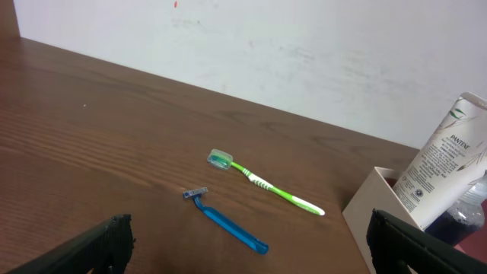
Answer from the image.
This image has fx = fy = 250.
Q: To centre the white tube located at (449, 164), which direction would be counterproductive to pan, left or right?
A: left
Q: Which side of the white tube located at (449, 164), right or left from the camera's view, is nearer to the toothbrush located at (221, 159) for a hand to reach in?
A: left
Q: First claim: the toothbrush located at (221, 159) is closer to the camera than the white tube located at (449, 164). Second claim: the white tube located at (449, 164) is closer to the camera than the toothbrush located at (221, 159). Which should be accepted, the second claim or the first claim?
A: the second claim
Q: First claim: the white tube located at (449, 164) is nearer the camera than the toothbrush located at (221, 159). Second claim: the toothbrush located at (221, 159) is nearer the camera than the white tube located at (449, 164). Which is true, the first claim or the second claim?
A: the first claim
